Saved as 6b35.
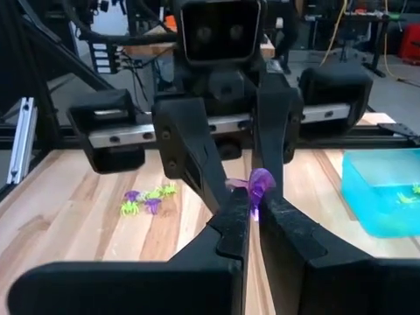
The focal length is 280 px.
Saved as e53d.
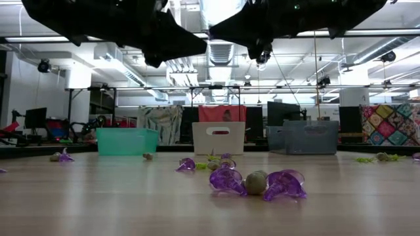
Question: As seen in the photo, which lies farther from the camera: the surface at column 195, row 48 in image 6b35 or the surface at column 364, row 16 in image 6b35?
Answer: surface at column 364, row 16 in image 6b35

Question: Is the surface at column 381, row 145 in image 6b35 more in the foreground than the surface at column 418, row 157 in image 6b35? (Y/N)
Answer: N

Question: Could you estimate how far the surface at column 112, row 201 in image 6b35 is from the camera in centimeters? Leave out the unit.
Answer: 44.1

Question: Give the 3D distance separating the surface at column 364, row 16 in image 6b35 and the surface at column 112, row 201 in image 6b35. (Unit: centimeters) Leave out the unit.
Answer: 422.3

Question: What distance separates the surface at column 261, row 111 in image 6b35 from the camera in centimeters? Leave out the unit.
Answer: 15.5

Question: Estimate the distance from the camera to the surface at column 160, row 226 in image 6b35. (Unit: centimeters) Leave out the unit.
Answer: 39.4

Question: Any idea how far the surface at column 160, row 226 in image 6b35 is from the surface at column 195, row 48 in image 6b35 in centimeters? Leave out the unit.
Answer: 28.2

